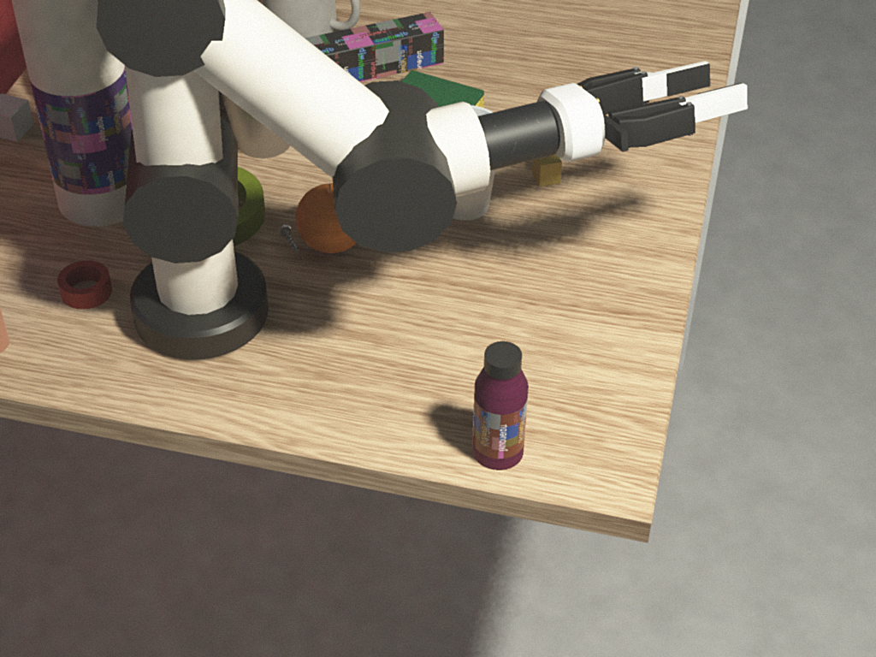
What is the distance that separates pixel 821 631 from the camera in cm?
197.5

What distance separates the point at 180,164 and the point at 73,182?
0.26 metres

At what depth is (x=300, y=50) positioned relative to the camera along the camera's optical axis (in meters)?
1.09

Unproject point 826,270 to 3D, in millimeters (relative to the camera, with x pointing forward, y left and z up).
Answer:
(2510, -679, 101)

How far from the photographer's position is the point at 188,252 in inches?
47.56

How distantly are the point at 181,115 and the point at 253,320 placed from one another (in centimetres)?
22.8

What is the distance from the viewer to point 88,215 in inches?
55.43

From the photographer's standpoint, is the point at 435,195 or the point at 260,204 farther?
the point at 260,204

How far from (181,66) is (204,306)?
10.33 inches

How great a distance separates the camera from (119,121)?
4.444 feet

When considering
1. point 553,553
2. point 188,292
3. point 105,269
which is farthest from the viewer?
point 553,553

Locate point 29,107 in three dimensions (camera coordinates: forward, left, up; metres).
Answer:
(1.520, 0.432, 0.234)

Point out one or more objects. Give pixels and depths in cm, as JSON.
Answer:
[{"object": "bolt", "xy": [286, 233], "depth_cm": 140.1}]

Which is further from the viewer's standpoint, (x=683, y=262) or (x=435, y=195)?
(x=683, y=262)

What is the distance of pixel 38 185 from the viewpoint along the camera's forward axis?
1464 mm

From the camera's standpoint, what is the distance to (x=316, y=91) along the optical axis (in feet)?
3.56

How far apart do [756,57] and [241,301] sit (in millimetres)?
1965

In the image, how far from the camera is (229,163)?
1204mm
